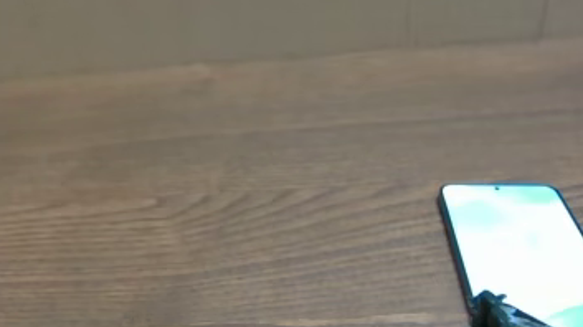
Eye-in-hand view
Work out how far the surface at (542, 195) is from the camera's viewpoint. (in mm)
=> 371 millimeters
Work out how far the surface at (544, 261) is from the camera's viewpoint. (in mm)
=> 324 millimeters
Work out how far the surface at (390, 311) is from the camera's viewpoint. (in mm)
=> 309 millimeters
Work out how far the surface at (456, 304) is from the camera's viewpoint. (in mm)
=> 313 millimeters
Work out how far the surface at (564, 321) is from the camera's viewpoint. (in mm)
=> 292 millimeters
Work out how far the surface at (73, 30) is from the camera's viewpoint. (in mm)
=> 565 millimeters
